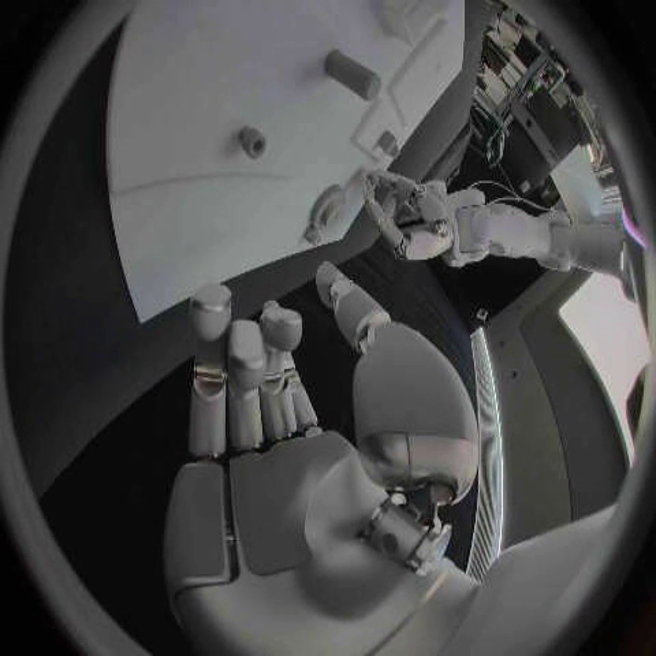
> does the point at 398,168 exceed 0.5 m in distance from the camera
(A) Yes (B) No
B
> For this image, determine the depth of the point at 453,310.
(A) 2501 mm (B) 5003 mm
A
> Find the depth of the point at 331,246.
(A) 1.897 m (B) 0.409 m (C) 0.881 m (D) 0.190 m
B
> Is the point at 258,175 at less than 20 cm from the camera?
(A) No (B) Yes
B
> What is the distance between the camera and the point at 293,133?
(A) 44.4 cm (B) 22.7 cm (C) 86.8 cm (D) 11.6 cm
D
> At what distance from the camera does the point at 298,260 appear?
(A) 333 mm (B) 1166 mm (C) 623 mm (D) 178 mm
A
